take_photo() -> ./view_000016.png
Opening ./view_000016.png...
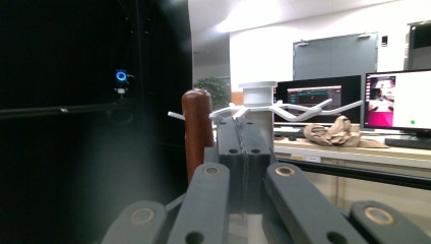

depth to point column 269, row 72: 4.76 m
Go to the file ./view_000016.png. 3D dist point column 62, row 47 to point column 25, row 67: 0.22 m
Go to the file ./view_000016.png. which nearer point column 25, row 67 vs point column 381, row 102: point column 25, row 67
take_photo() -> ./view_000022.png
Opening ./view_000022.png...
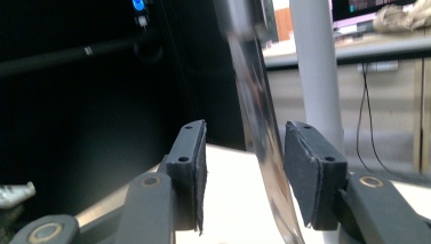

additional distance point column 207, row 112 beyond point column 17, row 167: 0.47 m
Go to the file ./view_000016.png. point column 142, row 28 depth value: 1.49 m
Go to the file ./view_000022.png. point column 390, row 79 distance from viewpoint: 1.17 m
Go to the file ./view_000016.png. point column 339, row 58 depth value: 4.11 m
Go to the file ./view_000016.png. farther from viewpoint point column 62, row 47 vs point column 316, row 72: point column 316, row 72
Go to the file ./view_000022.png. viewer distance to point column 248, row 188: 0.48 m
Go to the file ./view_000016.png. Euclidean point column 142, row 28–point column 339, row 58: 3.89 m
